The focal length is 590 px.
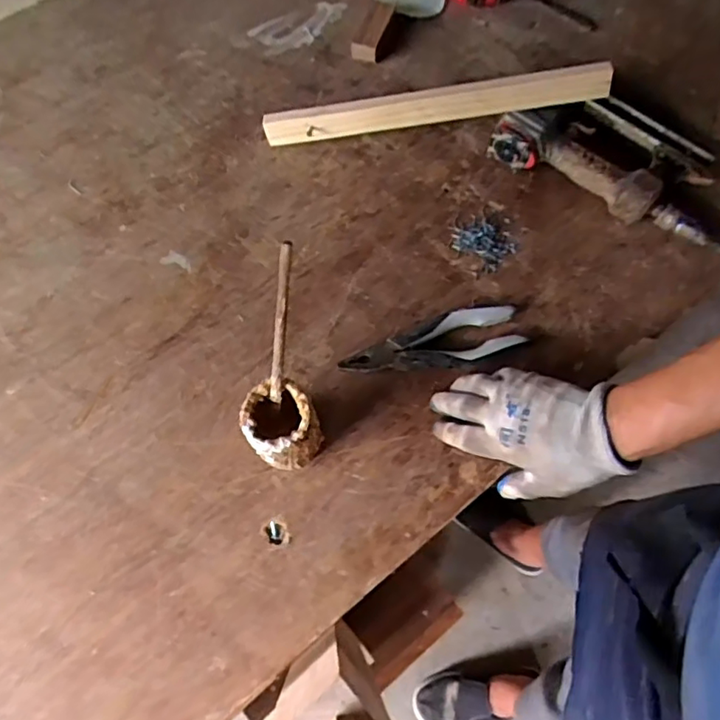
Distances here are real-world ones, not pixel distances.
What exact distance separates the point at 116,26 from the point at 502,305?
59.7 cm

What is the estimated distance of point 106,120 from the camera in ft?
2.230

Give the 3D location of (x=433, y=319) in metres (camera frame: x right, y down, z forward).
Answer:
(0.079, -0.044, 0.630)

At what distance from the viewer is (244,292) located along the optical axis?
0.637 m

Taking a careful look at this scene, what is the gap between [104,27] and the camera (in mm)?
738

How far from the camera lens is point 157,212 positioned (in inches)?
26.03

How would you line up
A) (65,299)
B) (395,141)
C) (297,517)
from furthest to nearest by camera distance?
(395,141) > (65,299) > (297,517)

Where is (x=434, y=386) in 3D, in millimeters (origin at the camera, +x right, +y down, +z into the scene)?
(77, 28, 610)

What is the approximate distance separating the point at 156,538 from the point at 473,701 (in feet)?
2.665

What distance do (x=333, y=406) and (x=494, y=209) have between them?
288 millimetres

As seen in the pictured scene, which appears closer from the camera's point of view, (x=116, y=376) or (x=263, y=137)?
(x=116, y=376)

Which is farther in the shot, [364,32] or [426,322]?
[364,32]

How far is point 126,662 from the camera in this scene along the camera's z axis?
1.680 feet

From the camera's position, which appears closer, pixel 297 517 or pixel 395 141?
pixel 297 517

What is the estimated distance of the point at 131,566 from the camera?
21.37 inches

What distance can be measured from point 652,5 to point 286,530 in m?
0.708

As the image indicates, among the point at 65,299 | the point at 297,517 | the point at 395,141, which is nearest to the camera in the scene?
the point at 297,517

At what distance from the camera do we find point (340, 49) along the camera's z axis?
2.349ft

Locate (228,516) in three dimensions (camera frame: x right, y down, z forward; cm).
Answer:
(-12.5, 14.9, 55.9)

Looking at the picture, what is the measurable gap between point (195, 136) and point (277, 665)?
57.3 centimetres

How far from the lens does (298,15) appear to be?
728mm

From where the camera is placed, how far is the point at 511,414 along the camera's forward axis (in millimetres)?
516

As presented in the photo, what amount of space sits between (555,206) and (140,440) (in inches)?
20.12
